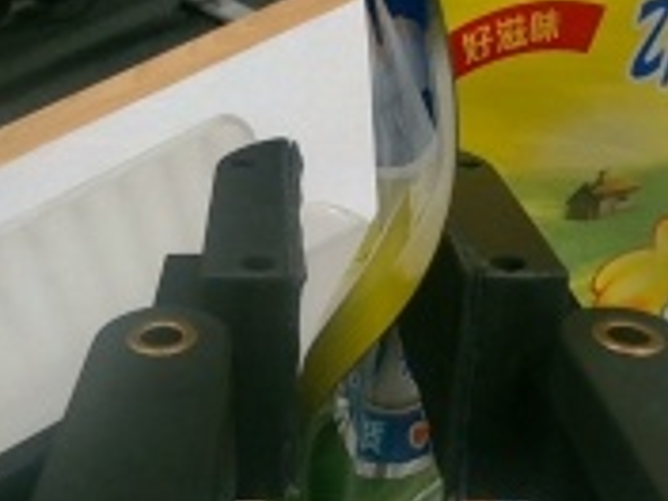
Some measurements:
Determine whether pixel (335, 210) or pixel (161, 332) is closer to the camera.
pixel (161, 332)
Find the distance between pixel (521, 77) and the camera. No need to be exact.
10 cm
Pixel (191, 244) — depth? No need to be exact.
26 cm
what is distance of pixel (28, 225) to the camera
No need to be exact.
22 cm
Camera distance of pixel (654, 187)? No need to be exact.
12 cm
